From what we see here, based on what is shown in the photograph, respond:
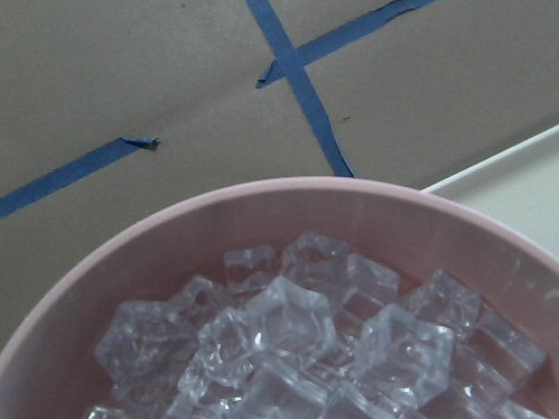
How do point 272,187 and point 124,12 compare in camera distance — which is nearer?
point 272,187

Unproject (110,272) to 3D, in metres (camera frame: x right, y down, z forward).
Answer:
(-0.061, 0.023, 0.183)

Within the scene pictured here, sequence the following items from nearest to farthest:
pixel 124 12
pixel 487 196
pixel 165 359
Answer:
pixel 165 359 → pixel 487 196 → pixel 124 12

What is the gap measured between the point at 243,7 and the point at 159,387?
0.184m

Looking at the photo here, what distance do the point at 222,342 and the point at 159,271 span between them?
0.036 meters

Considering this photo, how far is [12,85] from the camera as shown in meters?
0.260

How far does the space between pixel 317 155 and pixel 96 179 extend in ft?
0.355

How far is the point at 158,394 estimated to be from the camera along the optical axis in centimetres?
18.3

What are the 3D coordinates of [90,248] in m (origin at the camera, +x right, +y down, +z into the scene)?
(-0.091, 0.019, 0.245)

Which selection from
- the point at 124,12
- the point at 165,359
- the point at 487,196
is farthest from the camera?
the point at 124,12

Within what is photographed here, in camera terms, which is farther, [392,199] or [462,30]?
[462,30]

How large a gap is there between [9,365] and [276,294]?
92mm

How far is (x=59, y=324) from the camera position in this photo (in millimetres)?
177

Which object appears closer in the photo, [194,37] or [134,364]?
[134,364]

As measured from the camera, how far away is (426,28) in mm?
257

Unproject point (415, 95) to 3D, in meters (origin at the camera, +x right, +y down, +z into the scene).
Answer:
(0.064, -0.054, 0.252)

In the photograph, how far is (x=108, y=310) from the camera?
0.186 metres

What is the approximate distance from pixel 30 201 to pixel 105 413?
4.77 inches

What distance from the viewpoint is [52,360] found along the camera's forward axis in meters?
0.176

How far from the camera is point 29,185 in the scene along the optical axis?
0.251 metres

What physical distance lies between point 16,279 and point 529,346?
22.3 cm

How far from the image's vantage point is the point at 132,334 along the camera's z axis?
0.602 ft

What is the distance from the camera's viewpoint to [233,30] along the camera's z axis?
0.851 ft
